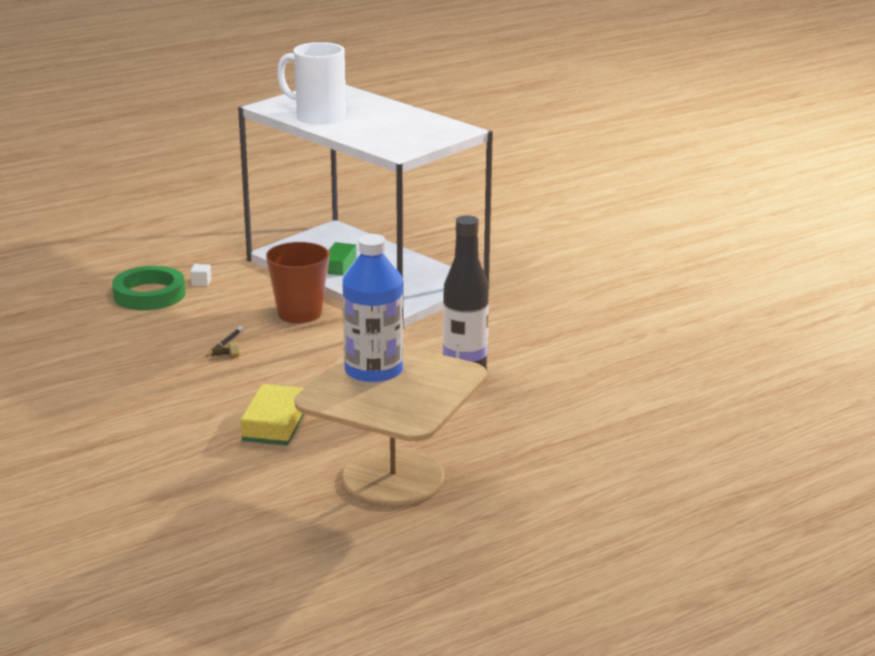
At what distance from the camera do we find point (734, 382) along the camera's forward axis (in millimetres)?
2007

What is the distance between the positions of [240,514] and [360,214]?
89.9 centimetres

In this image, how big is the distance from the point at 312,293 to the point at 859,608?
0.91 m

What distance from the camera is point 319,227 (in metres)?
2.43

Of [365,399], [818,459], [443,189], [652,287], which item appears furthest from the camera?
[443,189]

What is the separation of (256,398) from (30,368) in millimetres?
352

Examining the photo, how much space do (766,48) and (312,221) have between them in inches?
55.07

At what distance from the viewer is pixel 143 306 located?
2185mm

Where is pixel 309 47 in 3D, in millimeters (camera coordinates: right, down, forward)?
(-187, -409, 2178)

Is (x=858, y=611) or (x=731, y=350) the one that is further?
(x=731, y=350)

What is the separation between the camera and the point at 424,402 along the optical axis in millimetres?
1696

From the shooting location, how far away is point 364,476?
70.02 inches

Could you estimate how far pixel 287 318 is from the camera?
2153 mm

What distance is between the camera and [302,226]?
2.47 metres

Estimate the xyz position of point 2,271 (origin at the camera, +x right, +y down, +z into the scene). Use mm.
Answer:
(-673, -88, 2307)

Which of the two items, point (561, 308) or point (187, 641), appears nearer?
point (187, 641)

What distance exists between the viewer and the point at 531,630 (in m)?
1.54

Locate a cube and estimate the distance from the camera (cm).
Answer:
[200,275], 225.4 cm
